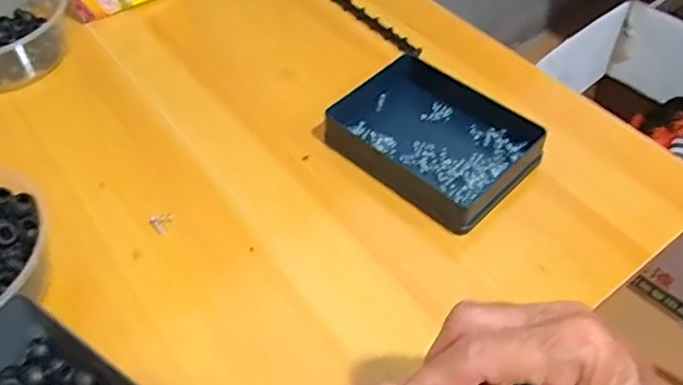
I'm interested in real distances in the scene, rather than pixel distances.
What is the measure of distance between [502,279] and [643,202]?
13.0cm

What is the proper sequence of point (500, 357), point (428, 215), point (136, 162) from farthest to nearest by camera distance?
1. point (136, 162)
2. point (428, 215)
3. point (500, 357)

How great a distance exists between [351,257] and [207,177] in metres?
0.141

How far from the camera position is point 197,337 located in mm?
406

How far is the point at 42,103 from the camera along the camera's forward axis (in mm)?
554

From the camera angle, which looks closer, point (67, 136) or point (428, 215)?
point (428, 215)

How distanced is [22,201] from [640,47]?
3.162 feet

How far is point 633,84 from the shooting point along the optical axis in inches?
41.83

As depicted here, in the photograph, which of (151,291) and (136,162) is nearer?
(151,291)

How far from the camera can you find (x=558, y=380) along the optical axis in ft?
0.797

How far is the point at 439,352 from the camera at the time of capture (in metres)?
0.270

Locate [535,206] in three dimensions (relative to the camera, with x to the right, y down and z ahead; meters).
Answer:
(0.146, 0.010, 0.463)

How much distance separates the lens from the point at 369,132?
508 millimetres

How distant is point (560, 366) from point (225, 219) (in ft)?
0.951

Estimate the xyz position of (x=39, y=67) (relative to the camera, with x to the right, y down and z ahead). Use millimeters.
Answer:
(-293, -121, 597)

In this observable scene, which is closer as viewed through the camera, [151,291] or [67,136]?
[151,291]

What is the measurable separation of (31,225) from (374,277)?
9.07 inches

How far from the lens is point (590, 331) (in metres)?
0.244

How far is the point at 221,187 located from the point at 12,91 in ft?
0.774

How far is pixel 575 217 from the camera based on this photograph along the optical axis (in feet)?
1.500

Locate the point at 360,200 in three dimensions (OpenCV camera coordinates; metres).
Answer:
(0.014, 0.006, 0.472)

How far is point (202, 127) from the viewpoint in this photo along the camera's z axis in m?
0.534

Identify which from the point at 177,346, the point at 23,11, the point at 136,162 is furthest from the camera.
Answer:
the point at 23,11
